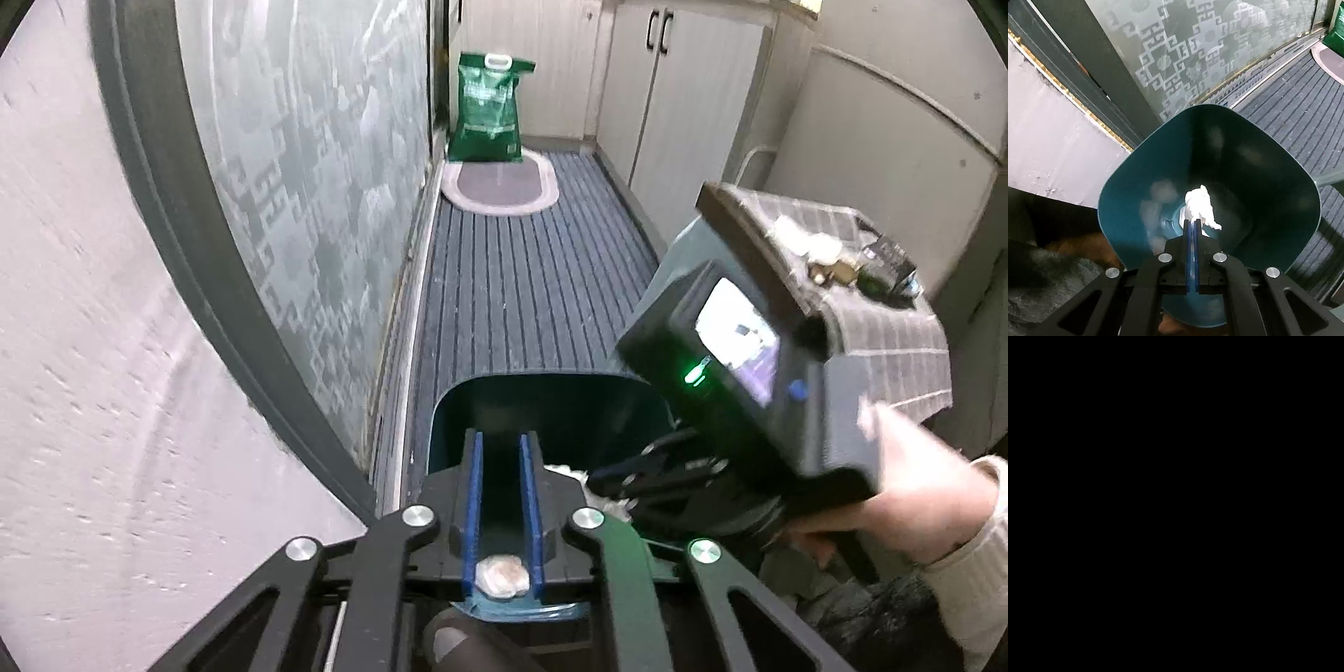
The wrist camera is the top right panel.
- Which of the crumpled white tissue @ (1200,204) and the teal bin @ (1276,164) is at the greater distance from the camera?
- The teal bin
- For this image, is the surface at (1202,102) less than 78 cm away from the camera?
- Yep
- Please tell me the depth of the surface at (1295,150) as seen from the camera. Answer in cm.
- 43 cm
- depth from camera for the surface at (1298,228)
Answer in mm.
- 163 mm
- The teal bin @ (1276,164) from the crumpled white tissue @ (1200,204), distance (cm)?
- 12 cm
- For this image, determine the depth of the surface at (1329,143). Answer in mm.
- 398 mm
